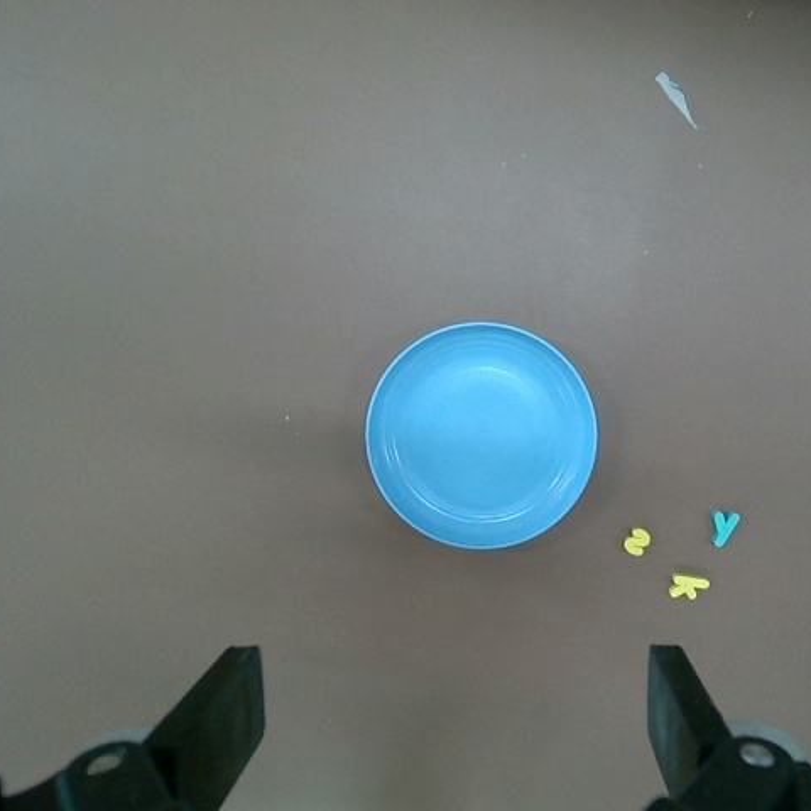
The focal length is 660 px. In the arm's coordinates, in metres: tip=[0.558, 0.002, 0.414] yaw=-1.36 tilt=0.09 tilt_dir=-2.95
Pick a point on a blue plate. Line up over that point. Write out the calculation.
Blue plate: pixel (480, 423)
Going straight down, the gripper lands at: (487, 400)
Gap right in the image ≈ -0.006 m
Gap up in the image ≈ -0.020 m
Image right, in the arm's axes = (cos(yaw), sin(yaw)) = (cos(-1.36), sin(-1.36)) = (0.209, -0.978)
Image up, in the arm's axes = (-sin(yaw), cos(yaw)) = (0.978, 0.209)
Move = gap right × image right + gap up × image up = -0.006 × (0.209, -0.978) + (-0.020) × (0.978, 0.209) = (-0.021, 0.002) m
New position = tip + move = (0.558, 0.002) + (-0.021, 0.002) = (0.537, 0.004) m
Distance to move = √((-0.021)² + 0.002²) = 0.021 m
Lined up already (within 0.02 m)? 0.021 ≥ 0.02, so no
